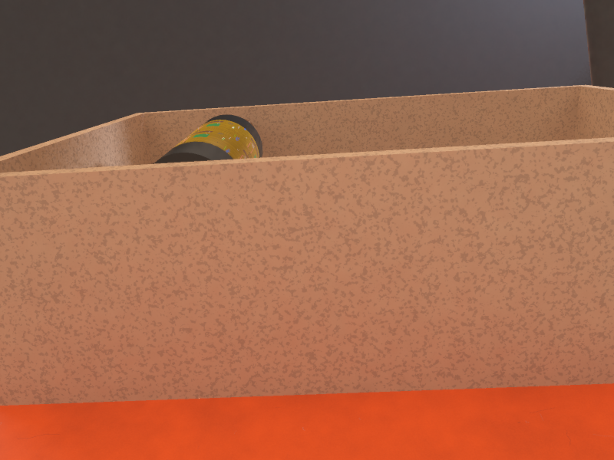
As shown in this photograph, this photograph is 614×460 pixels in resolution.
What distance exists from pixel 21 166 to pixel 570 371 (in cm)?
43.8

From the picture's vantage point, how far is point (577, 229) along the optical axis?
1.055 feet

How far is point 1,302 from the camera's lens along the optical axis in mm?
350

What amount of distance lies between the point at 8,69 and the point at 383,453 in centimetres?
82.8

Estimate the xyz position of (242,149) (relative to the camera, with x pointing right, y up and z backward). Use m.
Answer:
(-0.059, 0.073, -0.464)

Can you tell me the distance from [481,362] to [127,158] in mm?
468

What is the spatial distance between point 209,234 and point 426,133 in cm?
44.1

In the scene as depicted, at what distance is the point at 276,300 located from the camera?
0.343 meters

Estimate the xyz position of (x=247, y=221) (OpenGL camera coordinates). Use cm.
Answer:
(-3.8, 0.5, -32.6)

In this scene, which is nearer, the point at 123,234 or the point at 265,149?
the point at 123,234

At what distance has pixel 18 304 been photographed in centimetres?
35.0

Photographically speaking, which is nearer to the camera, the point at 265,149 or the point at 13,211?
the point at 13,211

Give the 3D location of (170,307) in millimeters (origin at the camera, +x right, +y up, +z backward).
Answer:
(-92, -53, -347)

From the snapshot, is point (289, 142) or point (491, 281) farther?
point (289, 142)

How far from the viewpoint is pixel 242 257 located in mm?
334

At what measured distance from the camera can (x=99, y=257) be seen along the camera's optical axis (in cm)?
33.7

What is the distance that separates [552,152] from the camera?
0.306 metres

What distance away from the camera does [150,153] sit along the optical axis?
27.76 inches

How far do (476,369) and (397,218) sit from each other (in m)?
0.126

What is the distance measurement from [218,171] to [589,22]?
647 millimetres

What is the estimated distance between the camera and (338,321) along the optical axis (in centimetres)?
34.7
